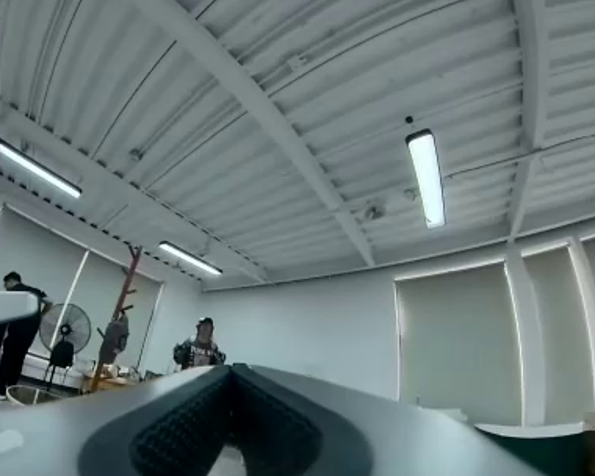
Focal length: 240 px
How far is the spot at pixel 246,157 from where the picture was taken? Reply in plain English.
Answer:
Depth: 2.11 metres.
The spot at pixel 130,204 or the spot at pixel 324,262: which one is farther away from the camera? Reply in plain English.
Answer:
The spot at pixel 324,262, by depth.
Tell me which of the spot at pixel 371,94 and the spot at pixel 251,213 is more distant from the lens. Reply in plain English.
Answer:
The spot at pixel 251,213 is the more distant one.
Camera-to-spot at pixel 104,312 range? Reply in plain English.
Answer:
The camera is 3.21 metres from the spot at pixel 104,312.
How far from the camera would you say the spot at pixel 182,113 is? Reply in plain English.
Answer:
Somewhere near 1.64 metres.
